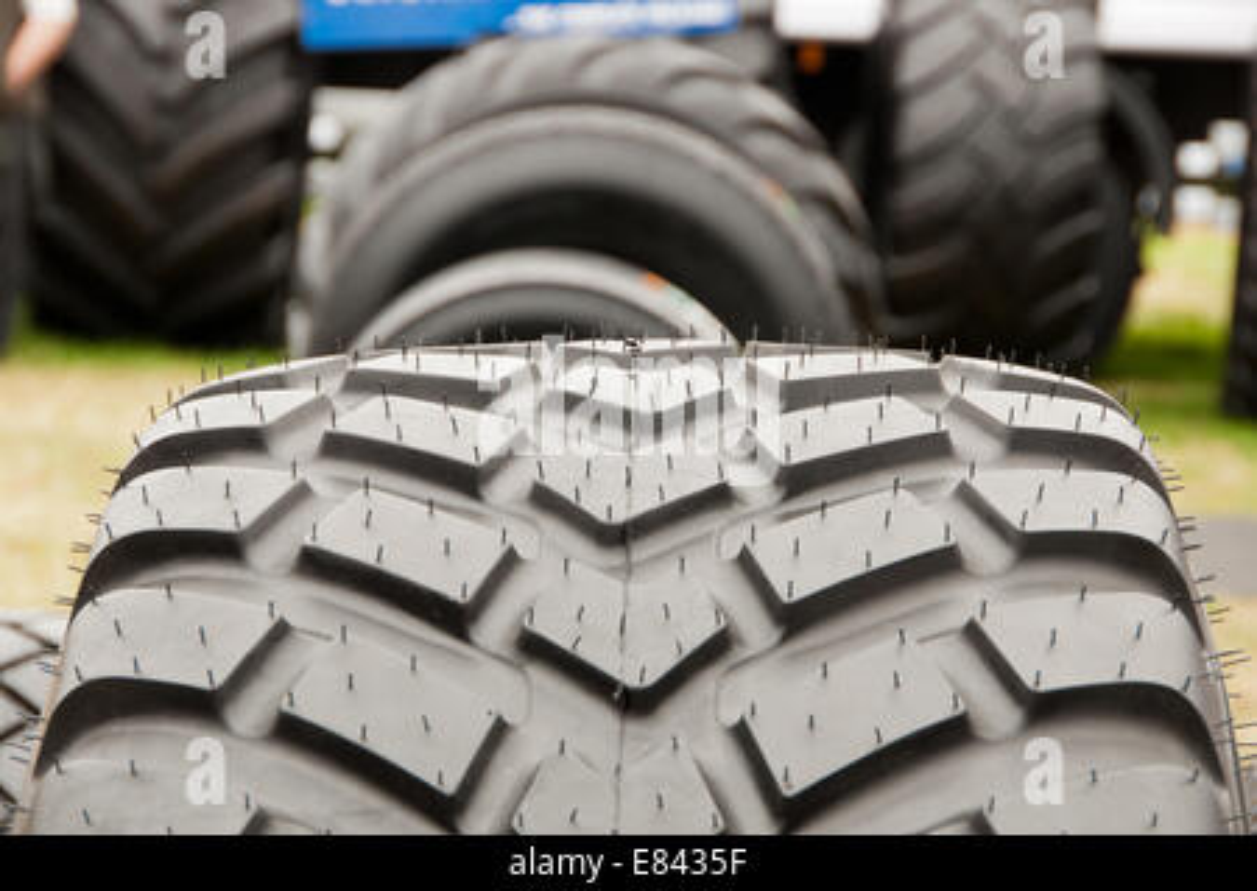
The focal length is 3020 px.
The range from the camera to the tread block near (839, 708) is 1.51 meters.
